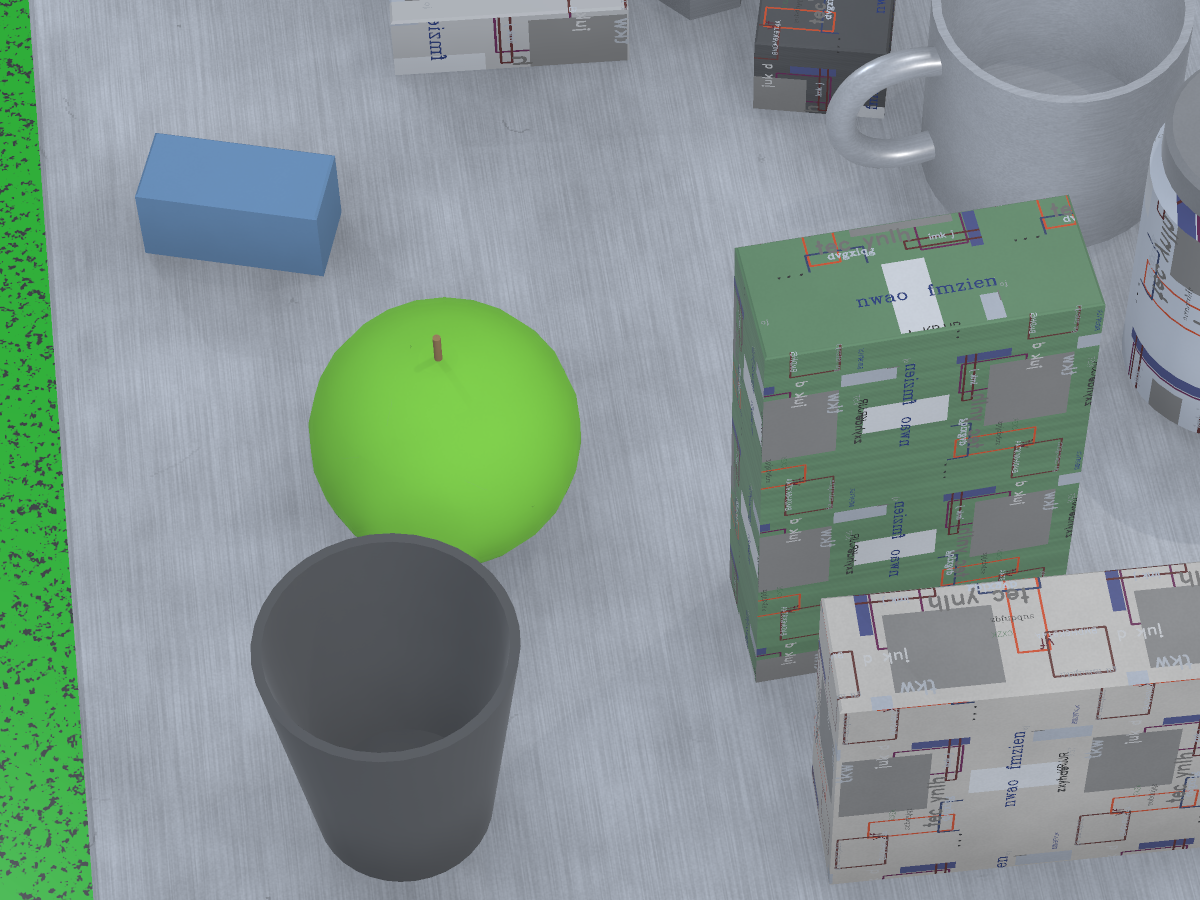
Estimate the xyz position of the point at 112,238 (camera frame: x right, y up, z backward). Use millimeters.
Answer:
(-163, 71, -1270)

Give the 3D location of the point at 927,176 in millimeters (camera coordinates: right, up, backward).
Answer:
(110, 92, -1275)

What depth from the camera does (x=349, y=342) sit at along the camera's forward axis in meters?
1.162

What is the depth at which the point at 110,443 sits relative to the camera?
4.008 feet

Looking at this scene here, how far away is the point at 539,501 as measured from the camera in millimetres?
1152

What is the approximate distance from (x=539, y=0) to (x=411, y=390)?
0.208 meters

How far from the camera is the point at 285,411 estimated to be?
4.028ft

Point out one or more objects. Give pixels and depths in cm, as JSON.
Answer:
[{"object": "cup", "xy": [391, 685], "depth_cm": 113.7}, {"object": "box", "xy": [905, 412], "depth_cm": 106.1}]

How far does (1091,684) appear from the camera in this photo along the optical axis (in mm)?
1047

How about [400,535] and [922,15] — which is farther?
[922,15]

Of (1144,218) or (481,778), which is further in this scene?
(1144,218)

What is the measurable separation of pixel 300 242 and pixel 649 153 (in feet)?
0.415

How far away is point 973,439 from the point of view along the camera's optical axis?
107.8 cm

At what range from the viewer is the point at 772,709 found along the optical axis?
1.159 m

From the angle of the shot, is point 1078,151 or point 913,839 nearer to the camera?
point 913,839

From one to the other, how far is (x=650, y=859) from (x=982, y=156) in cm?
26.4

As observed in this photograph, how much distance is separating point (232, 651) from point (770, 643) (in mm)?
168

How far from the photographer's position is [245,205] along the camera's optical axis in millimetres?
1237
